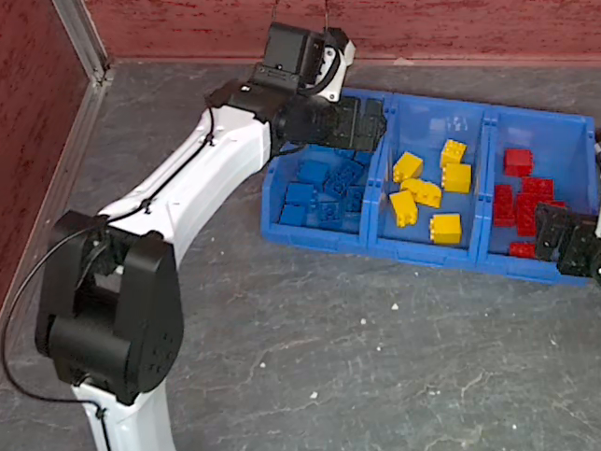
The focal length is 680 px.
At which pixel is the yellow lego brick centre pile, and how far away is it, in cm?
(455, 176), 104.9 cm
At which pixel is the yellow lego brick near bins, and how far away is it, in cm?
(453, 163), 106.7 cm
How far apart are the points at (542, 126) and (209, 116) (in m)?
0.651
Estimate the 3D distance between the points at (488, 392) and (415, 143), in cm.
40.4
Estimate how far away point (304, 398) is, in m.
0.867
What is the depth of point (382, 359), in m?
0.898
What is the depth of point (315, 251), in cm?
99.3
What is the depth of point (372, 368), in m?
0.890
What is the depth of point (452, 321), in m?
0.932
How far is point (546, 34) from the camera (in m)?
1.208
